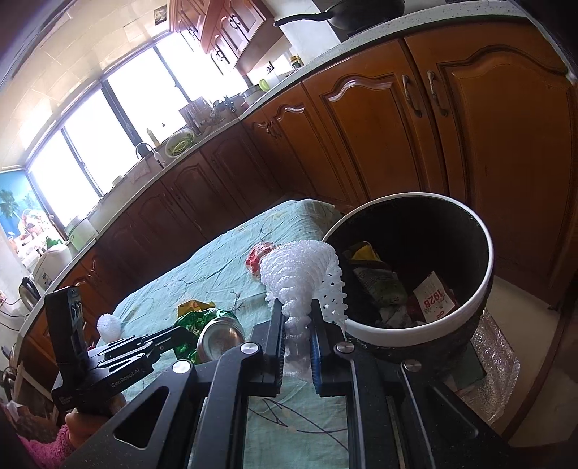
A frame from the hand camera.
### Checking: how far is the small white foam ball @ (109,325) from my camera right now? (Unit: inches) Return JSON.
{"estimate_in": 16.7}

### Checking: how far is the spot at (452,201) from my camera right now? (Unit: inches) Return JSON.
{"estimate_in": 8.4}

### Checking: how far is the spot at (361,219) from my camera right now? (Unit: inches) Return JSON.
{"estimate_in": 11.5}

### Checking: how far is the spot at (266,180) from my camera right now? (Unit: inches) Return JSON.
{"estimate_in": 64.7}

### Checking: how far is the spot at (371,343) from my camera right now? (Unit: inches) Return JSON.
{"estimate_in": 6.8}

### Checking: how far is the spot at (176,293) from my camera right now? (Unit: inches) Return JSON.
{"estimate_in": 17.6}

